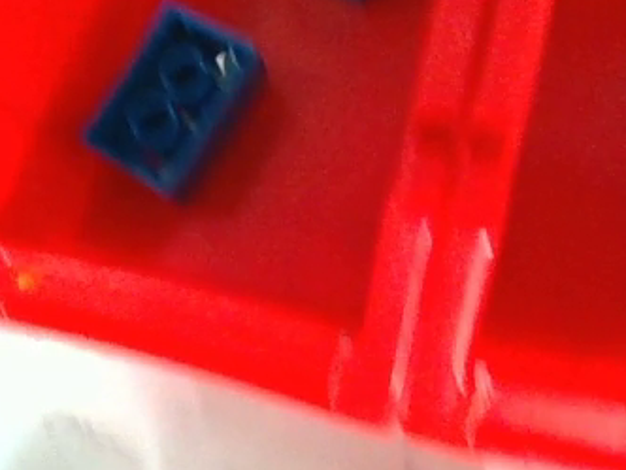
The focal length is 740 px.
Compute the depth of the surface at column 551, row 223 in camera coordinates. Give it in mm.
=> 205 mm.
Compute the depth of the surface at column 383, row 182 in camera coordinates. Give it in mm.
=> 215 mm.
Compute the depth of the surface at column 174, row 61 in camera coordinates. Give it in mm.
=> 210 mm.
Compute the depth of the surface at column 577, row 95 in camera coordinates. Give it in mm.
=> 212 mm.
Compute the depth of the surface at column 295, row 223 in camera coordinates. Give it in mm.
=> 217 mm.
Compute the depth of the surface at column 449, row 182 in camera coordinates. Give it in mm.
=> 134 mm.
